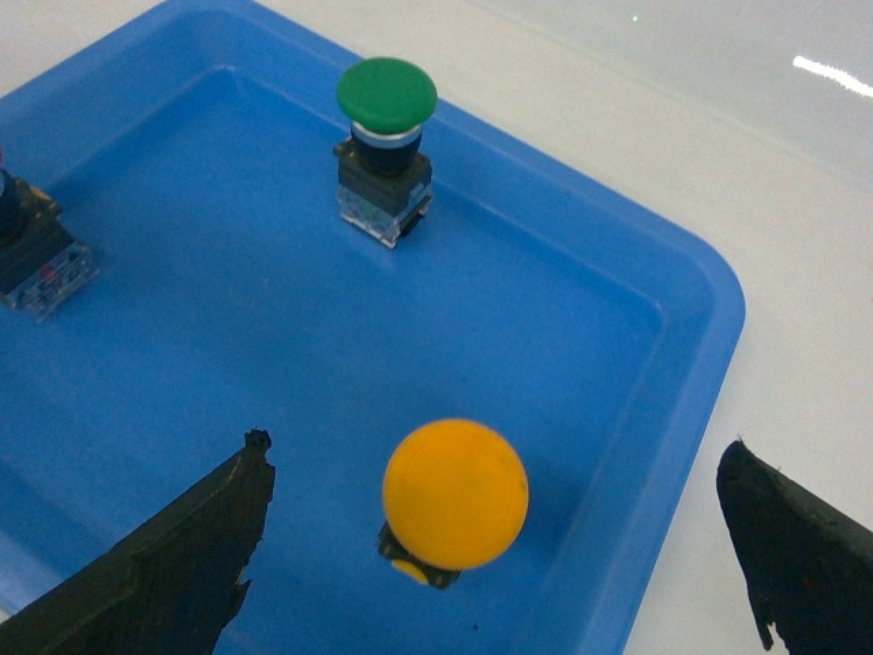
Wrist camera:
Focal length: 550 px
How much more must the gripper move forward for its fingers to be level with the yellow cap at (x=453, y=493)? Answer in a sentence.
Projected onto the approach axis, the distance from the fingertips to the yellow cap at (x=453, y=493) comes to 0.9 in.

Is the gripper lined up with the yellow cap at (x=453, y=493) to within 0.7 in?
Nope

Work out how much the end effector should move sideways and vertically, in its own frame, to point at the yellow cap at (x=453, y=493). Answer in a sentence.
Aligning the claw with the yellow cap at (x=453, y=493) in the gripper frame takes 0.3 in left and 1.3 in down.

